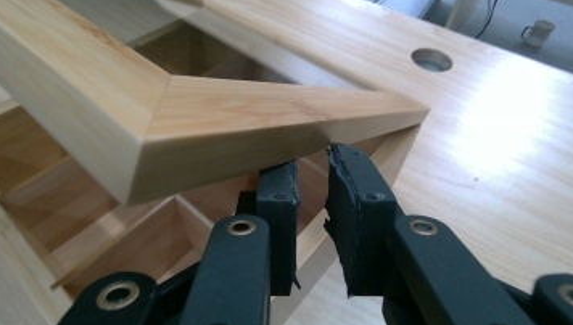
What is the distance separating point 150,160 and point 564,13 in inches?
101.19

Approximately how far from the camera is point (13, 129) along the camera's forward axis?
0.764 ft

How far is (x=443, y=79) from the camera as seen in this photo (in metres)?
0.40

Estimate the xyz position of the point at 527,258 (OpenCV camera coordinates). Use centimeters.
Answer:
(17.9, 7.1, 26.2)

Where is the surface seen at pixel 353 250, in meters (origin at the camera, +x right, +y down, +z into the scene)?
(0.015, 0.019, 0.078)

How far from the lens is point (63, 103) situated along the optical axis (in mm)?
71

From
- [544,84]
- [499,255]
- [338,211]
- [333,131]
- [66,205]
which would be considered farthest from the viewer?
[544,84]

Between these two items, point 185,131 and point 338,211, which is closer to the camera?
point 185,131

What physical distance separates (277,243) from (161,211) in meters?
0.14

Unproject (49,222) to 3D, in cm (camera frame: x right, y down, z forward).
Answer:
(-15.6, 4.0, 22.7)

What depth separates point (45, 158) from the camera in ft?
0.85

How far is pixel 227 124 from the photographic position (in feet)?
0.25

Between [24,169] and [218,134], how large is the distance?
251 mm

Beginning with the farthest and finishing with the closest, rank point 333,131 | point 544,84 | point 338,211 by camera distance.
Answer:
point 544,84, point 333,131, point 338,211

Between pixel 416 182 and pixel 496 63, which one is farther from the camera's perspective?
pixel 496 63

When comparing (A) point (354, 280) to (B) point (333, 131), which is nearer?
(A) point (354, 280)

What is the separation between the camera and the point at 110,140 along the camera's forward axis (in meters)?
0.06

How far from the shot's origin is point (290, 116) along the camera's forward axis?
94 millimetres

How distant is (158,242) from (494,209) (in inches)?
10.24

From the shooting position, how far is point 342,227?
0.09 m

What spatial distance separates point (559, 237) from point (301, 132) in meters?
0.28

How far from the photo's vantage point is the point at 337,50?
0.42 m
